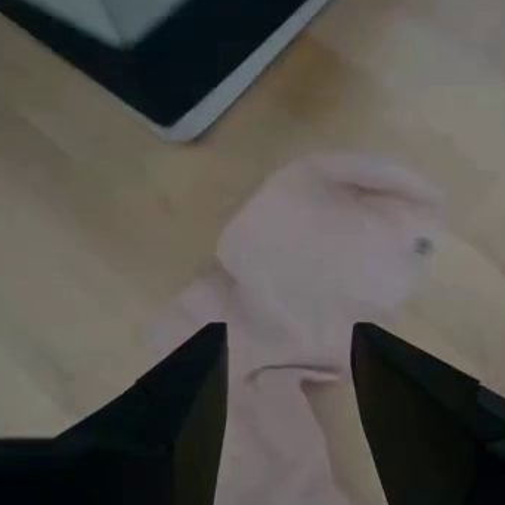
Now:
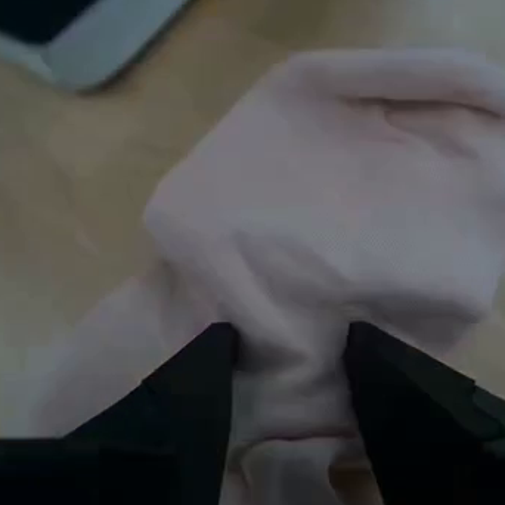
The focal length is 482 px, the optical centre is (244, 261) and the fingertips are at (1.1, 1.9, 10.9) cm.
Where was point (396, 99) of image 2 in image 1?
[363, 187]
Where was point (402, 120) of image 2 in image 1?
[365, 200]
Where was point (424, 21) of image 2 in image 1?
[391, 119]
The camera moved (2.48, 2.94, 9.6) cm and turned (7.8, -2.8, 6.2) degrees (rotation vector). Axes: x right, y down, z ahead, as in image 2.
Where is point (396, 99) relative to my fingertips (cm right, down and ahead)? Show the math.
In image 1: (363, 187)
Lens distortion: small
Corrected for the turn = (363, 187) rotated by (-7.8, 2.8, -6.2) degrees = (381, 239)
Shift in y = 239 - 99 = 140 px
Pixels from centre = 239 - 261 = -22 px
Depth = (focal length · move down - pixels from centre · move ahead) / shift = (482 · 2.94 - (-22) · 9.6) / 140 = (1417.08 - (-211.2)) / 140 = 1628.28 / 140 = 11.6 cm
Right of the camera = (x - centre x) · depth / focal length = (396 - 244) · 11.6 / 482 = 3.7 cm
Down from the camera = (y - centre y) · depth / focal length = (99 - 261) · 11.6 / 482 = -3.9 cm
From the fingertips = (right, down, depth) - fingertips = (3.7, -3.9, 11.6) - (1.1, 1.9, 10.9) = (2.6, -5.8, 0.7) cm
Is that point where the fingertips would close? no
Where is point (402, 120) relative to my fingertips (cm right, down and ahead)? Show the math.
In image 1: (365, 200)
Lens distortion: small
Corrected for the turn = (365, 200) rotated by (-7.8, 2.8, -6.2) degrees = (385, 251)
Shift in y = 251 - 120 = 131 px
Pixels from centre = 251 - 261 = -10 px
Depth = (focal length · move down - pixels from centre · move ahead) / shift = (482 · 2.94 - (-10) · 9.6) / 131 = (1417.08 - (-96)) / 131 = 1513.08 / 131 = 11.6 cm
Right of the camera = (x - centre x) · depth / focal length = (402 - 244) · 11.6 / 482 = 3.8 cm
Down from the camera = (y - centre y) · depth / focal length = (120 - 261) · 11.6 / 482 = -3.4 cm
From the fingertips = (right, down, depth) - fingertips = (3.8, -3.4, 11.6) - (1.1, 1.9, 10.9) = (2.7, -5.3, 0.7) cm
Is that point where the fingertips would close? no
